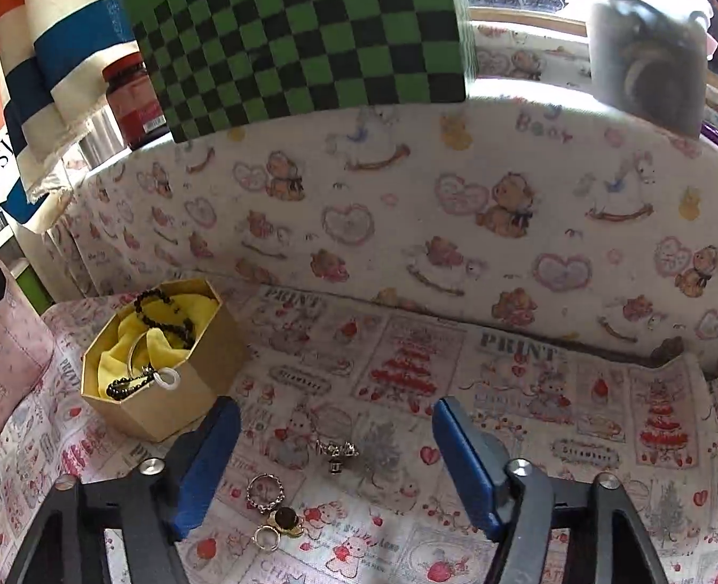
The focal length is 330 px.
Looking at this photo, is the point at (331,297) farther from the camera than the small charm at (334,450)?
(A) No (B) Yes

(B)

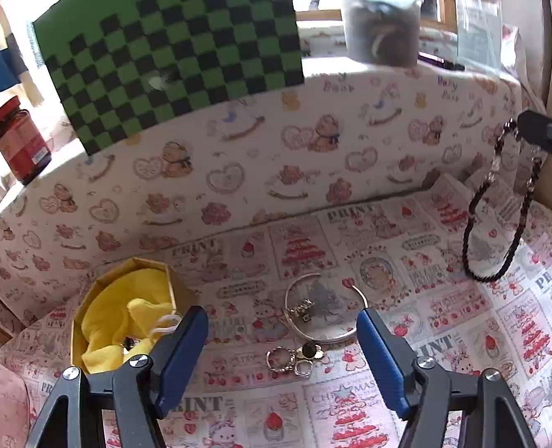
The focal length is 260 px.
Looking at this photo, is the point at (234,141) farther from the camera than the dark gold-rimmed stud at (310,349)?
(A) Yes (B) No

(A)

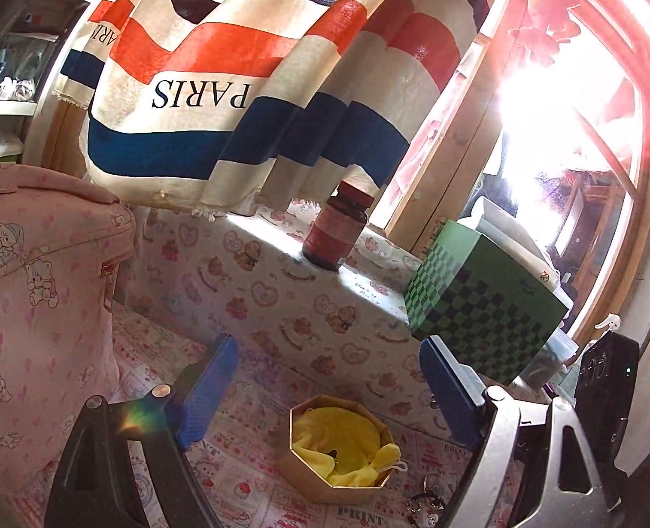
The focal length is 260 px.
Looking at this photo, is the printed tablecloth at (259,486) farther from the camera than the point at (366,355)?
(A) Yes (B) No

(B)

